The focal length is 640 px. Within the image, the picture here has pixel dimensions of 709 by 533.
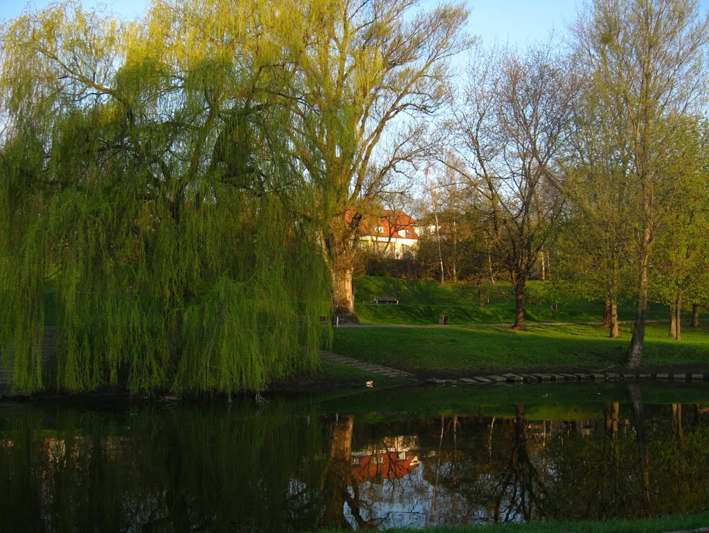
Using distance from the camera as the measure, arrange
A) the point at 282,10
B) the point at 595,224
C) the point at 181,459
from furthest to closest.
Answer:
the point at 595,224 > the point at 282,10 > the point at 181,459

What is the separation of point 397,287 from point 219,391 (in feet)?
97.3

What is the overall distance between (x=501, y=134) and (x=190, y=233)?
18748mm

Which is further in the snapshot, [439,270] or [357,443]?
[439,270]

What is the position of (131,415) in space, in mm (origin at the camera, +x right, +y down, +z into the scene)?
(-5572, 3715, 16094)

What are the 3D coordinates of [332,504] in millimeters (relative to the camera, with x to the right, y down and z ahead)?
(-328, 3570, 9695)

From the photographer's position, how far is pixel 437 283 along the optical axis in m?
50.1

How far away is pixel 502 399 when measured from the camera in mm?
20078

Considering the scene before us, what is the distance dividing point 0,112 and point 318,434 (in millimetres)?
11058

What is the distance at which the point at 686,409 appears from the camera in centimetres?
1867

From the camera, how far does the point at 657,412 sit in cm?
1816

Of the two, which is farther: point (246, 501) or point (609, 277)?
point (609, 277)

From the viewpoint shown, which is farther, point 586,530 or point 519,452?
point 519,452

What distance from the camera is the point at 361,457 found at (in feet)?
41.4

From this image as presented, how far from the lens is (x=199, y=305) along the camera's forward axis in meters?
16.2

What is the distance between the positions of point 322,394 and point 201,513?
1135 cm

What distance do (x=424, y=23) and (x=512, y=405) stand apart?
18710mm

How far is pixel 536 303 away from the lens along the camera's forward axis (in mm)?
35781

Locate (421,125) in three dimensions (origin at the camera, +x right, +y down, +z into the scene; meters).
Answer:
(3.04, -6.40, 29.36)

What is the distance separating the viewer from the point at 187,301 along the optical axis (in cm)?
1673

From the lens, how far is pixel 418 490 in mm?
10469

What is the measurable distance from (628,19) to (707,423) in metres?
15.9

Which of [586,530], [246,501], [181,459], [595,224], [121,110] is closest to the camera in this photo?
[586,530]
